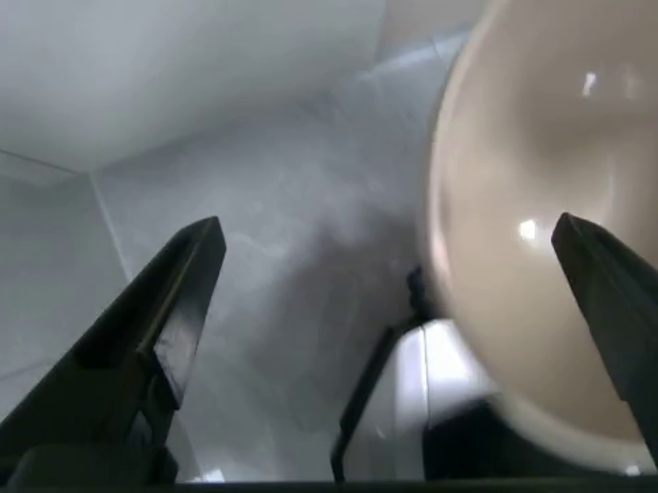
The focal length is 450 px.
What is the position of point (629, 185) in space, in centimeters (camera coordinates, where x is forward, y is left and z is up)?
(15.9, -11.2, 2.3)

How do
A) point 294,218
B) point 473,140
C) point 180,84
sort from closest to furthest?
1. point 473,140
2. point 180,84
3. point 294,218

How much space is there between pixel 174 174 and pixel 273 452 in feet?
1.464

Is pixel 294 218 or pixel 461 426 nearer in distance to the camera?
pixel 461 426

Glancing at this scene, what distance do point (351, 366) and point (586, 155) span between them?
568mm

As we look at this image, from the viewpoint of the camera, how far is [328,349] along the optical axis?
2.234ft

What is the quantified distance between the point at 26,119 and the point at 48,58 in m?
0.097

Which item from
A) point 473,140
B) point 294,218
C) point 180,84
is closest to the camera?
point 473,140

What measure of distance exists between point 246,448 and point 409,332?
1.255 ft

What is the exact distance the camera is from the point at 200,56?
0.406 metres

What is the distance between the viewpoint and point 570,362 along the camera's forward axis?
159 mm

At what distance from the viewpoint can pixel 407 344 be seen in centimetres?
44.8

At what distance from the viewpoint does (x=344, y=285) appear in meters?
0.680

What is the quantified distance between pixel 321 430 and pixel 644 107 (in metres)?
0.644

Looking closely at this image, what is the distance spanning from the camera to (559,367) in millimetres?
159

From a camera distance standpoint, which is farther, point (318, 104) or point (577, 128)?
point (318, 104)

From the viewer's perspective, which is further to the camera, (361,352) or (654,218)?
(361,352)

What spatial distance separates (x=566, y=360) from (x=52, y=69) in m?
0.389

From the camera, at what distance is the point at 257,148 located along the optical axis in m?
0.679

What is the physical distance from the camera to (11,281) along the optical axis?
0.451m

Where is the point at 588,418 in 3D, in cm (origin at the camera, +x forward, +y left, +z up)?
(14.7, -8.9, -5.9)

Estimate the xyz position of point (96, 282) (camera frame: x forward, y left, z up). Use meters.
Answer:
(0.600, 0.301, -0.047)

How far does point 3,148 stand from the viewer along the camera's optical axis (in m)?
0.441
